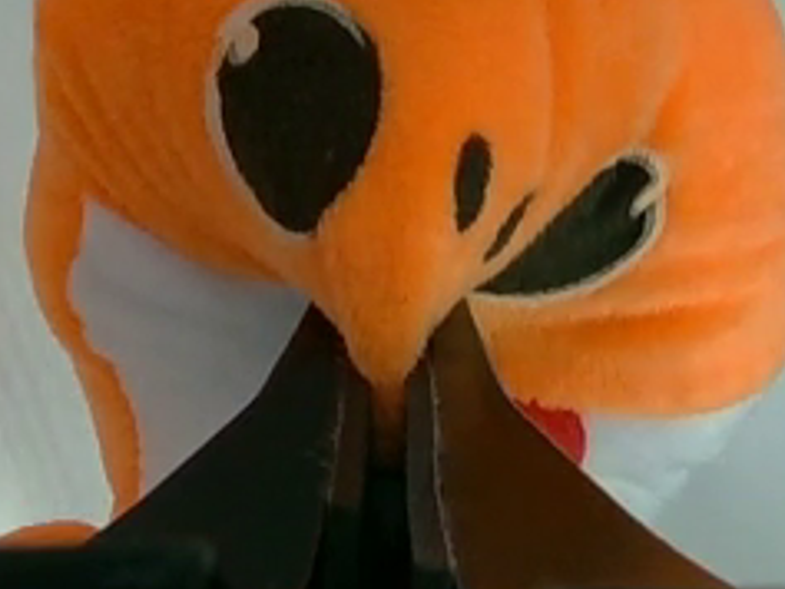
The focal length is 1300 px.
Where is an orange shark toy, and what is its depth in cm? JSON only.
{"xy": [405, 41], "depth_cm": 11.9}
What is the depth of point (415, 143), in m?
0.117
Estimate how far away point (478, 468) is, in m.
0.092
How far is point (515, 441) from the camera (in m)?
0.096
